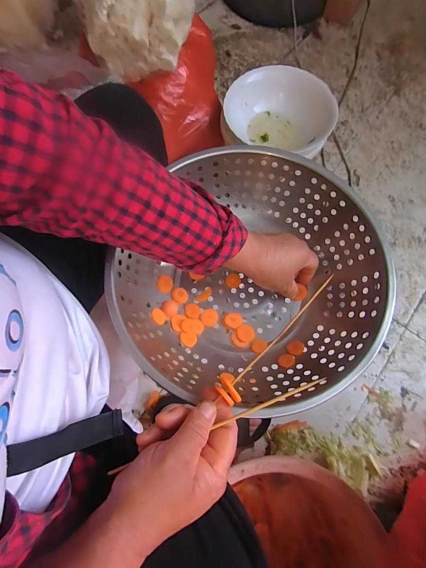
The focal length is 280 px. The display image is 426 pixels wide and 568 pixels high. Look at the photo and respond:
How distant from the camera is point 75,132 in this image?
0.643 ft

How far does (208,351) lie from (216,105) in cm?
60.3

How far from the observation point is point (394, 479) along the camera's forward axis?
1.941 ft

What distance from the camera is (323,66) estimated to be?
0.971 metres

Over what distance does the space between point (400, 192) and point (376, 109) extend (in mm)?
316

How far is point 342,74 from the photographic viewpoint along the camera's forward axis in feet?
3.115

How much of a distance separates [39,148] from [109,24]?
18.83 inches

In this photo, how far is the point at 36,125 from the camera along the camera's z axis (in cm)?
17.7

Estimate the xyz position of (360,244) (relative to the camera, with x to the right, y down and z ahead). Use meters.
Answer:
(0.194, -0.051, 0.364)

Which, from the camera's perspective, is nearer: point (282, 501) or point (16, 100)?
point (16, 100)

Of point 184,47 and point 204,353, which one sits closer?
point 204,353

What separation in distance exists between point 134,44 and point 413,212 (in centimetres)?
80.9

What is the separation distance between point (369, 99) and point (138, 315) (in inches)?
41.46

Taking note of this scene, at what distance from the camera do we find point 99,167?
204 millimetres

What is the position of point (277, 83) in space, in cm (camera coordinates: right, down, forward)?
(14.9, -46.2, 63.7)

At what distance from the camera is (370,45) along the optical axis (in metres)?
0.981

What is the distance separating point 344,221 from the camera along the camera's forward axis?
0.380 meters

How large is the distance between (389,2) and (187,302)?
142.2cm

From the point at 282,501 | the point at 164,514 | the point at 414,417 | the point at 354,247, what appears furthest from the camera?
the point at 414,417

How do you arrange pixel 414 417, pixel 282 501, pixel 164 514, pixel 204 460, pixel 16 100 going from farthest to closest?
pixel 414 417
pixel 282 501
pixel 204 460
pixel 164 514
pixel 16 100

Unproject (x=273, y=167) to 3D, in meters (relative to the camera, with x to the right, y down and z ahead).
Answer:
(0.085, -0.165, 0.393)

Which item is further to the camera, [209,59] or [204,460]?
[209,59]

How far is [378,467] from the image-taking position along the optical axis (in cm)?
59.2
